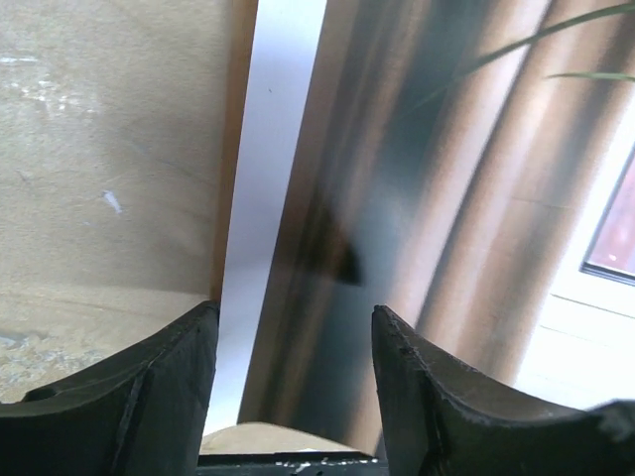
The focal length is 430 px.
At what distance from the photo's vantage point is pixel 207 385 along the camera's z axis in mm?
129

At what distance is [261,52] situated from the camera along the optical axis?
0.362ft

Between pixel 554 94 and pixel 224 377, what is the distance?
164mm

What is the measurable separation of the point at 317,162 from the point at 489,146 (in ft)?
0.194

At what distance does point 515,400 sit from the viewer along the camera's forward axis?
70 mm

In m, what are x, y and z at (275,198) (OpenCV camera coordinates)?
(-0.013, -0.012, 0.136)

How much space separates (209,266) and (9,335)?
7.3cm

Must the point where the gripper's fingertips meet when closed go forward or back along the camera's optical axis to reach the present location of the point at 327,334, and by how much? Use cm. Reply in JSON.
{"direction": "forward", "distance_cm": 3.2}

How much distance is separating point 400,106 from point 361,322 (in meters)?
0.092

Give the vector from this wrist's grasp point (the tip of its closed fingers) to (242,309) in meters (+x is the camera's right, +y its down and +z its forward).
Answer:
(-0.021, 0.002, 0.014)

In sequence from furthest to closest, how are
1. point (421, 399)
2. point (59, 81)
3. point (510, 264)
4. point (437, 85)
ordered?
point (510, 264), point (437, 85), point (59, 81), point (421, 399)

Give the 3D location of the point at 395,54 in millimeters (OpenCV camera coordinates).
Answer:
(21, -51, 117)

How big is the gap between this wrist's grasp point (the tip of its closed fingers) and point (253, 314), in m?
0.024

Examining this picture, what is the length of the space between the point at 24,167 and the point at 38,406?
78 mm

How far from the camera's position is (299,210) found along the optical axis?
139 mm

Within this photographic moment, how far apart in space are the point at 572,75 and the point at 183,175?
0.408ft

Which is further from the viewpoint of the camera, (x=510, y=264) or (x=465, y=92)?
(x=510, y=264)

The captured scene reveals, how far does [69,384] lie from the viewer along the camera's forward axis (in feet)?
0.254

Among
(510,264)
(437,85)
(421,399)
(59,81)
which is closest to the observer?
(421,399)

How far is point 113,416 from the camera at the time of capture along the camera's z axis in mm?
68

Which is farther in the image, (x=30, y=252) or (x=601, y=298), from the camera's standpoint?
(x=601, y=298)

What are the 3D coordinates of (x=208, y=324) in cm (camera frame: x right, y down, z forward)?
(-3.3, 2.6, 12.9)

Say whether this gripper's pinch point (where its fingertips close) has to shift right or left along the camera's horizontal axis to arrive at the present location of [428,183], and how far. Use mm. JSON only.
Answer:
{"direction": "right", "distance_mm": 45}

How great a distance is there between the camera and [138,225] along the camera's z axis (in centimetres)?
13.3

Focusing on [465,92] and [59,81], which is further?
[465,92]

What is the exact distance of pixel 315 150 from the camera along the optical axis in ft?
0.420

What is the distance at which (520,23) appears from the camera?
0.120 metres
